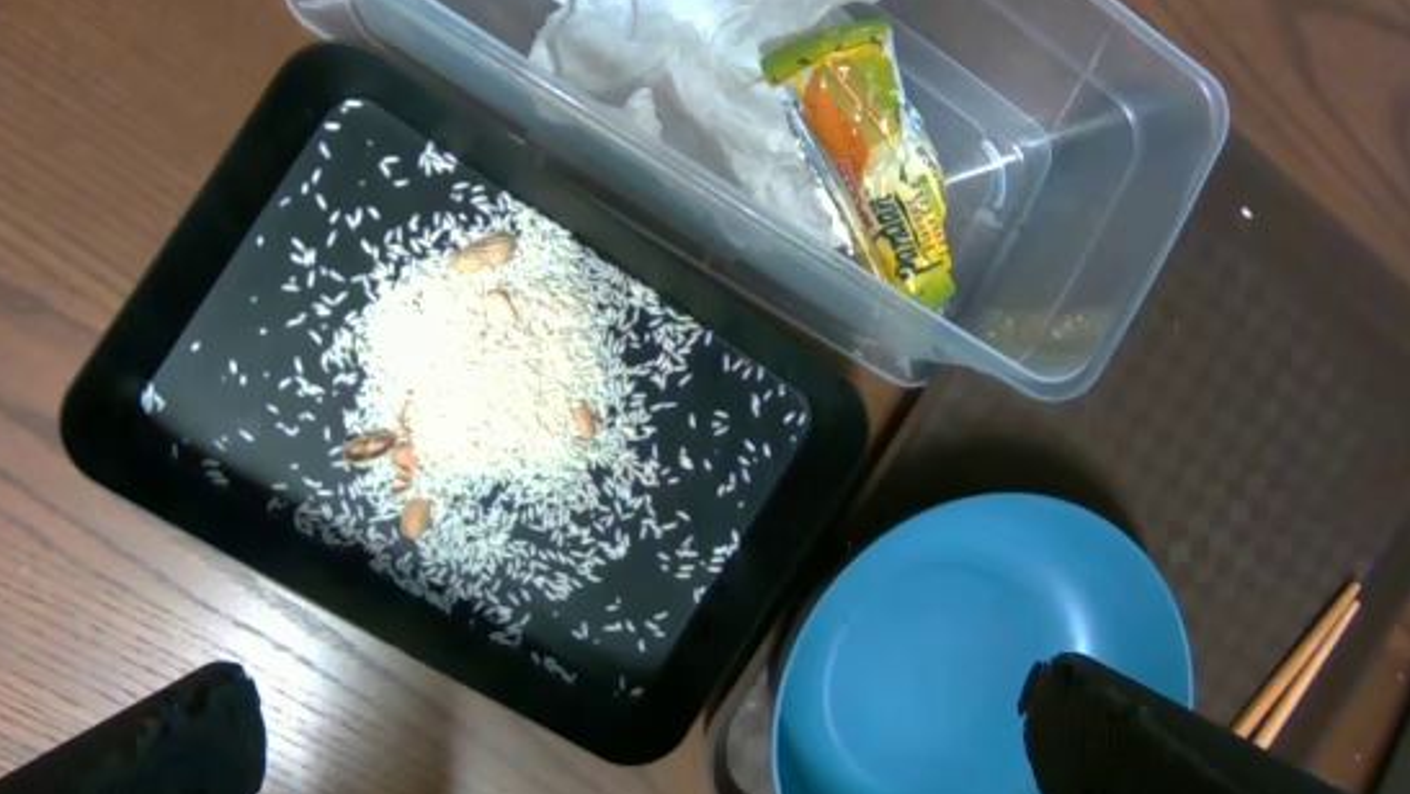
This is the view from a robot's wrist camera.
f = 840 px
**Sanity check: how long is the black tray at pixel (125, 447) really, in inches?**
11.7 in

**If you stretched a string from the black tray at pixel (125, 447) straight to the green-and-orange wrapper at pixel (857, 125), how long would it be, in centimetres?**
32.3 cm

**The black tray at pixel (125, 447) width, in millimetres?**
210 mm

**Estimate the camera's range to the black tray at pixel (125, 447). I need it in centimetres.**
33.5 cm

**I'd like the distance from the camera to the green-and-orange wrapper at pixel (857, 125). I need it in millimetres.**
338 mm

